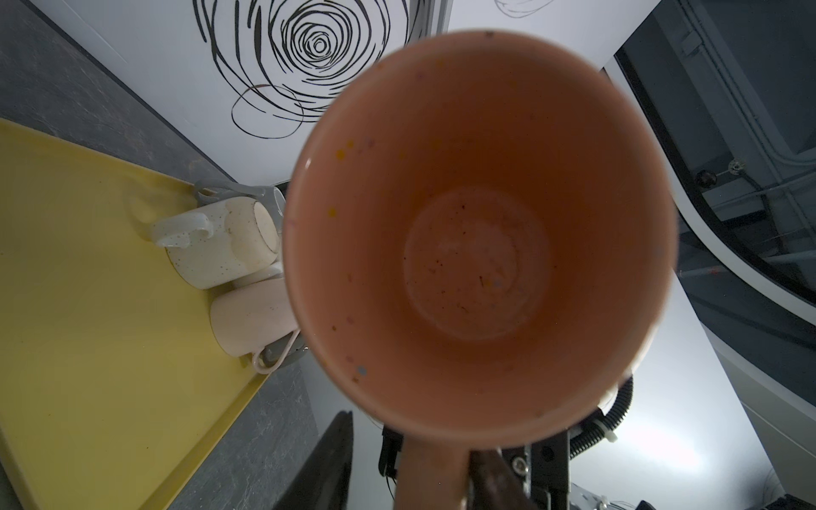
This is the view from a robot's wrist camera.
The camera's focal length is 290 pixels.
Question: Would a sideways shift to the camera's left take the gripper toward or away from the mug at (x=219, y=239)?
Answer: toward

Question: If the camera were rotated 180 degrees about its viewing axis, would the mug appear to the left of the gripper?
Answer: no

